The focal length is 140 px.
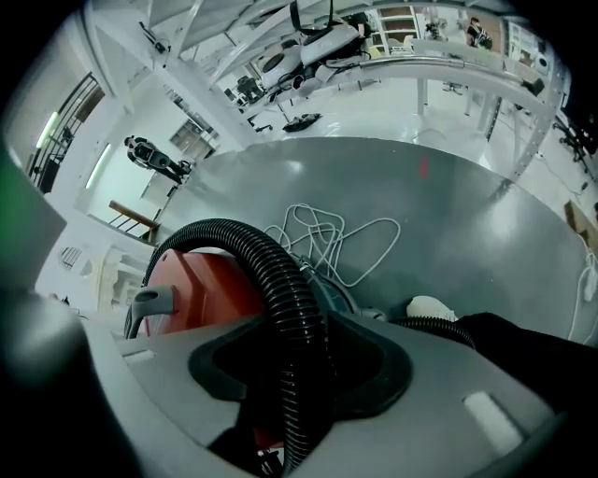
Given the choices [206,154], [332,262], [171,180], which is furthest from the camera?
[206,154]

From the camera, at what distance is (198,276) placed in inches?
4.89

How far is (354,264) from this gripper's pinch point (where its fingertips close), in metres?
0.392

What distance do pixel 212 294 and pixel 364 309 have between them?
0.344m

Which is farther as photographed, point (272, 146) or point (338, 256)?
point (272, 146)

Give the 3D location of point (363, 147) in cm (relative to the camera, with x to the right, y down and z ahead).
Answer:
(32.8, -47.4, 60.1)

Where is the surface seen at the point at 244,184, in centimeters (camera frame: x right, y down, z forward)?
(-40.8, -43.4, 98.7)

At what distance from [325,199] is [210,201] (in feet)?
3.808

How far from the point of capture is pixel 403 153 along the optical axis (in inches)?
19.37

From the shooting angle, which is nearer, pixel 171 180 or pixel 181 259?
pixel 181 259

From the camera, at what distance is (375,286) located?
0.395 metres

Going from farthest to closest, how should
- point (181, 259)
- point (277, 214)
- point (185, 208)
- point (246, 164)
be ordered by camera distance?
point (185, 208)
point (246, 164)
point (277, 214)
point (181, 259)

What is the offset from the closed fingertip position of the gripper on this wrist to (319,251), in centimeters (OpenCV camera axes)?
(8.2, -1.8, 40.9)

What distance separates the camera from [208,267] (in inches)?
5.20

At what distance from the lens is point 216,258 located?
148mm

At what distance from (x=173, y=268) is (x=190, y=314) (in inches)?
2.47

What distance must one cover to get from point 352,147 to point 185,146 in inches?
183.16

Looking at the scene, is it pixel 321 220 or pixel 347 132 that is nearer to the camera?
pixel 321 220

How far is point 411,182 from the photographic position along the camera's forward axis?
1.444ft

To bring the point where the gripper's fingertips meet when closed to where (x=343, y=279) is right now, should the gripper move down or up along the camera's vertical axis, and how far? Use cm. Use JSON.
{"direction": "down", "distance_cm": 7.0}

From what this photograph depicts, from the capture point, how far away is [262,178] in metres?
0.893

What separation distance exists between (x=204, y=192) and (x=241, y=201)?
92.4cm

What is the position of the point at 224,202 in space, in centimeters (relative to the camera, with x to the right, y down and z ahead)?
(-59.1, -32.1, 104.1)

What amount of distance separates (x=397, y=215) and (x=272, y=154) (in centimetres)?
95.2

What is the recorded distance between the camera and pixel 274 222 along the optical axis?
683 mm

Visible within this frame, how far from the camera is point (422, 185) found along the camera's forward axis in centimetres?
41.5

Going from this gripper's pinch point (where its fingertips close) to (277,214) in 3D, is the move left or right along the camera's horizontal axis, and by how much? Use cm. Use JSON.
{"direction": "left", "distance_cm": 9.6}
